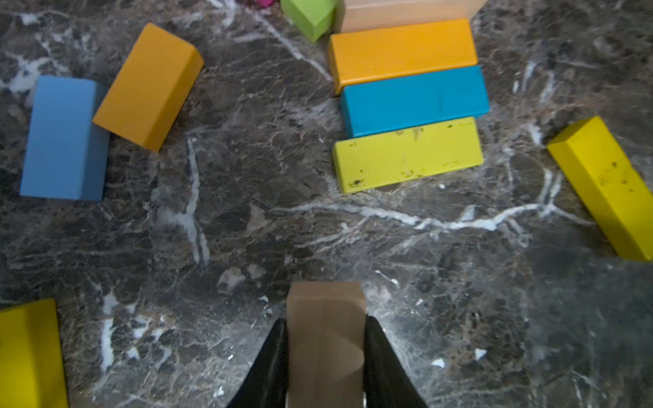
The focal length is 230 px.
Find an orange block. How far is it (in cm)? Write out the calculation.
Position in the image: (160, 71)
Edge pixels: (124, 137), (177, 37)
Size in the image = √((177 - 124)² + (137 - 37)²) = 113 px
Real size ≈ 5.9 cm
Depth = focal length × real size / size in the image = 230 × 5.9 / 113 = 12.0 cm
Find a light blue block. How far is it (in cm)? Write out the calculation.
Position in the image: (64, 167)
Edge pixels: (60, 198), (76, 79)
Size in the image = √((76 - 60)² + (198 - 79)²) = 120 px
Real size ≈ 6.0 cm
Depth = focal length × real size / size in the image = 230 × 6.0 / 120 = 11.5 cm
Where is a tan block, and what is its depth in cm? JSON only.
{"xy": [359, 14], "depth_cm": 12.9}
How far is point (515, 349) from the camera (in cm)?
14.8
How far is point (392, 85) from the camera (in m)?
0.14
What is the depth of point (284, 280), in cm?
13.8
